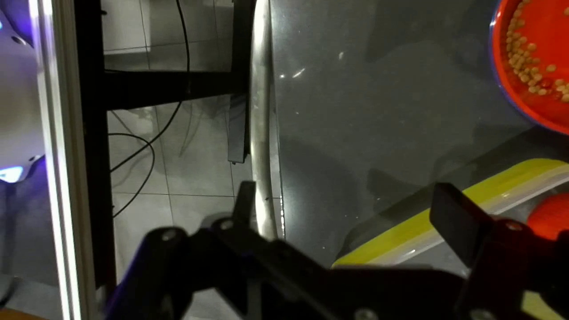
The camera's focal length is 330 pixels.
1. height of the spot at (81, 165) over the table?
around 2.5 cm
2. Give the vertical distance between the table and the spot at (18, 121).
around 3.7 cm
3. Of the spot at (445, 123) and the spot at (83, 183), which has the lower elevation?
the spot at (445, 123)
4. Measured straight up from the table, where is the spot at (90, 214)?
around 1.8 cm
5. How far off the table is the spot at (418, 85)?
around 0.0 cm
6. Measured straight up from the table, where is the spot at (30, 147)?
around 2.9 cm
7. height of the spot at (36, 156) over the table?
around 2.4 cm
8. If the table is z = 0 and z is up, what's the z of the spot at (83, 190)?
around 2.5 cm
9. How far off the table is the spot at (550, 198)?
around 1.8 cm
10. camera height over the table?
around 30.1 cm
